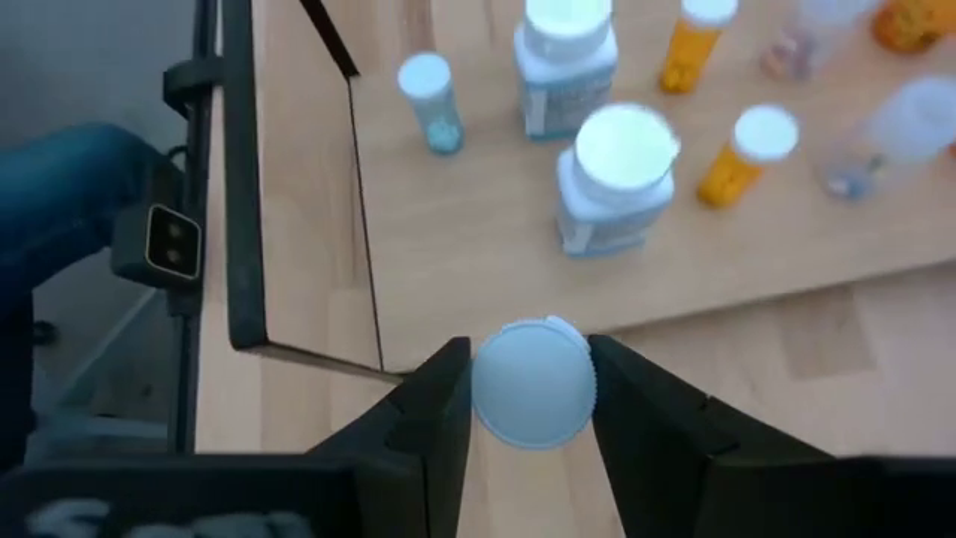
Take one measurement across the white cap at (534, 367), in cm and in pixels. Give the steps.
Actual size ~ 2.6 cm
Edges: (534, 320), (534, 449)
Size in the image = 449 - 320 = 129 px
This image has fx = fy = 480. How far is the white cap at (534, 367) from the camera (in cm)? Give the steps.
Distance = focal length * actual size / size in the image = 480 * 2.6 / 129 = 9.7 cm
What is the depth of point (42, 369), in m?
1.255
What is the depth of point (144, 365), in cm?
125.5
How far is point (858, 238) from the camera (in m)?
0.256
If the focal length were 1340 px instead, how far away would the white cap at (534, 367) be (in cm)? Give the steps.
Distance = focal length * actual size / size in the image = 1340 * 2.6 / 129 = 27.0 cm
